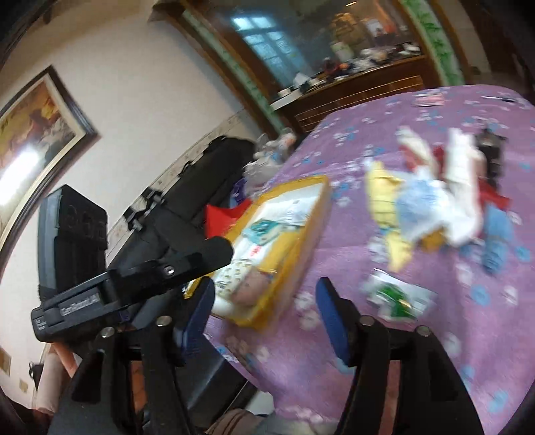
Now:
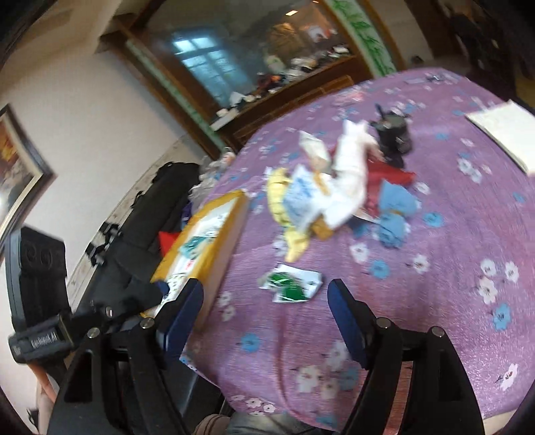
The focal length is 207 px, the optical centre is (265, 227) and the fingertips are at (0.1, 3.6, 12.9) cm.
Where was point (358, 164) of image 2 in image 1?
[471, 179]
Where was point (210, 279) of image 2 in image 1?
[290, 274]
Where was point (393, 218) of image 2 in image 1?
[501, 246]
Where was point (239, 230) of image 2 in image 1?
[322, 221]
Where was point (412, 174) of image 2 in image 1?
[510, 201]
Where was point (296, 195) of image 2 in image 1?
[416, 199]
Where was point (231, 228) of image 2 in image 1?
[317, 218]
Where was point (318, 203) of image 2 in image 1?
[441, 214]
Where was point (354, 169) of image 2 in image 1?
[468, 184]
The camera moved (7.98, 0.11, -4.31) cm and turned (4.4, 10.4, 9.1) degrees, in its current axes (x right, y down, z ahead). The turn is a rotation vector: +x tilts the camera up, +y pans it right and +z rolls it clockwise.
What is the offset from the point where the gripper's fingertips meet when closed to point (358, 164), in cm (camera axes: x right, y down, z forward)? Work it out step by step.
In image 1: (471, 179)
Lens distortion: too large to triangulate
Estimated depth ≈ 22.2 cm
Right of the camera ≈ 11.2 cm
Down from the camera ≈ -7.5 cm
Offset = (right, down, depth) - fingertips = (11.2, -7.5, 22.2) - (0.1, 3.6, 12.9) = (11.1, -11.1, 9.3) cm
Between the fingers? no
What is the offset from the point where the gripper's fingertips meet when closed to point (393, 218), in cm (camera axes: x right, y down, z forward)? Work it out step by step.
In image 1: (501, 246)
Lens distortion: too large to triangulate
Estimated depth ≈ 17.6 cm
Right of the camera ≈ 12.7 cm
Down from the camera ≈ -0.8 cm
Offset = (right, down, depth) - fingertips = (12.7, -0.8, 17.6) - (0.1, 3.6, 12.9) = (12.6, -4.4, 4.7) cm
Between the fingers? no
